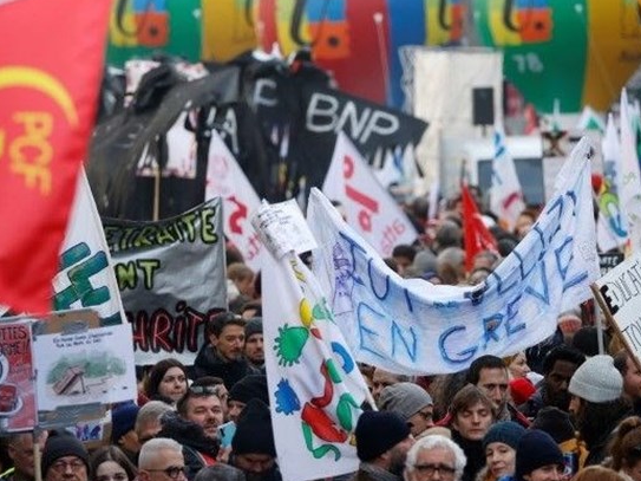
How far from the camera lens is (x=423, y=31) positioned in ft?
203

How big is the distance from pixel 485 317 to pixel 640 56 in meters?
40.6

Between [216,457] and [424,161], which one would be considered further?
[424,161]

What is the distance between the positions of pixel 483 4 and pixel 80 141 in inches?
1891

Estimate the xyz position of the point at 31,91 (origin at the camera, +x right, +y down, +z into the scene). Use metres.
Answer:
(-0.80, -0.41, 12.94)

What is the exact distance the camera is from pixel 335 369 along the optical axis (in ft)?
55.4

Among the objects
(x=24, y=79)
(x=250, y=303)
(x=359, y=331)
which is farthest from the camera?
(x=250, y=303)

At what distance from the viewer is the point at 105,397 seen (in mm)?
17056

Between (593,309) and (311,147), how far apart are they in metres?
14.1

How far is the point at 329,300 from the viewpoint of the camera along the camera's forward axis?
1919 cm

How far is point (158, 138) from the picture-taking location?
3544 cm

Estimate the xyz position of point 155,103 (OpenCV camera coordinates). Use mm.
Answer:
(-1314, -1088, 37233)

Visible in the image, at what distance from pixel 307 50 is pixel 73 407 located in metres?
22.8

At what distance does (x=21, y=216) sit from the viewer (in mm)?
12888

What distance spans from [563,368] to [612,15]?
39848 millimetres

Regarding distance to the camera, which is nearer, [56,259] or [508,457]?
[56,259]

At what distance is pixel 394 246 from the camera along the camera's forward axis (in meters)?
31.4

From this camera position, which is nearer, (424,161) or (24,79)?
(24,79)

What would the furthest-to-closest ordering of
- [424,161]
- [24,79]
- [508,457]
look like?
[424,161]
[508,457]
[24,79]

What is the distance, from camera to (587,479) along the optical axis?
574 inches

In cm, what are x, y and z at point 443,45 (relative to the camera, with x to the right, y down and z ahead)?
(164, -260, 6257)

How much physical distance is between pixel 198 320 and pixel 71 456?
6.37 m

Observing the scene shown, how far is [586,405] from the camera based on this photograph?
17.7m
